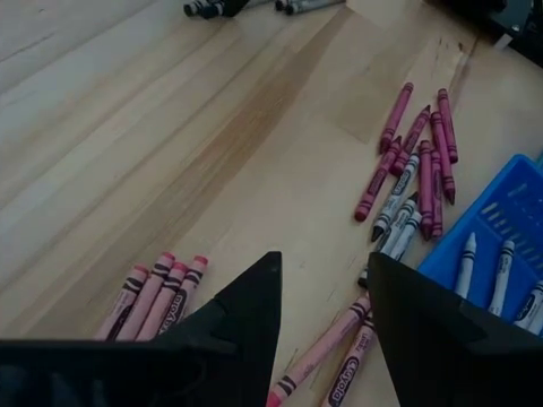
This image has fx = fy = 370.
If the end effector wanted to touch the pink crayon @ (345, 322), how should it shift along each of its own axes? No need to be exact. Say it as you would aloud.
Right twenty millimetres, down eighty-two millimetres and forward eighty-two millimetres.
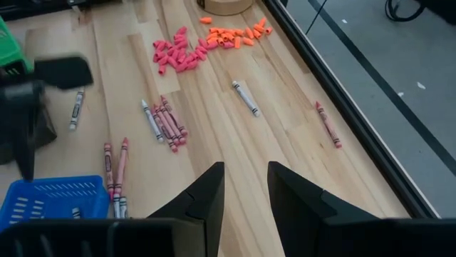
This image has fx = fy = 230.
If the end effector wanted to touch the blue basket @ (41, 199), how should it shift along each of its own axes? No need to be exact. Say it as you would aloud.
Left two hundred sixty-seven millimetres, down one hundred forty-six millimetres and forward one hundred sixty-eight millimetres.
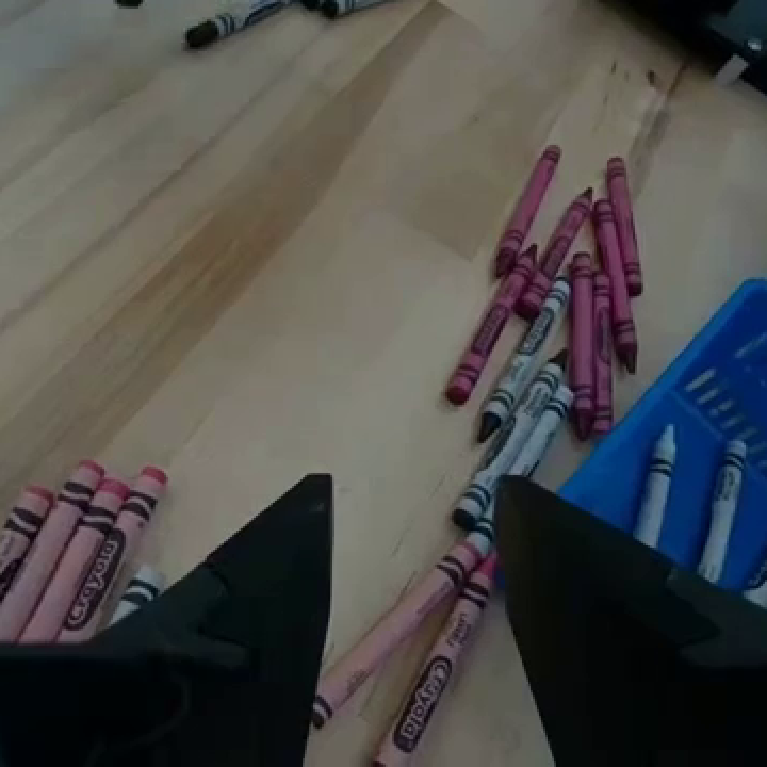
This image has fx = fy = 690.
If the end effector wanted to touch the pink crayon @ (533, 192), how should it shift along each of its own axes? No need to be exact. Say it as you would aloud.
Right seventy-one millimetres, up thirty-two millimetres and forward two hundred thirty-four millimetres.
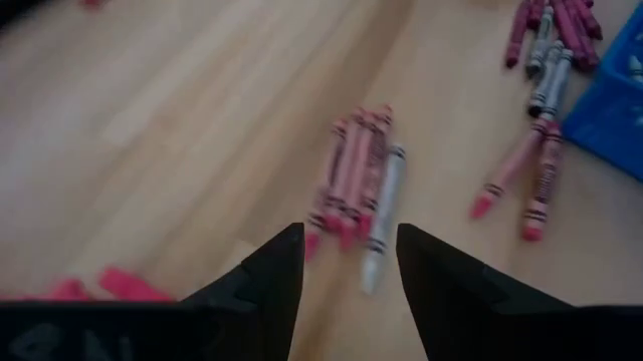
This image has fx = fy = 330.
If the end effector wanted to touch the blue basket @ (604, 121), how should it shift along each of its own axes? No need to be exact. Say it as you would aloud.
Right one hundred forty-nine millimetres, up twenty-six millimetres and forward eighty-eight millimetres.
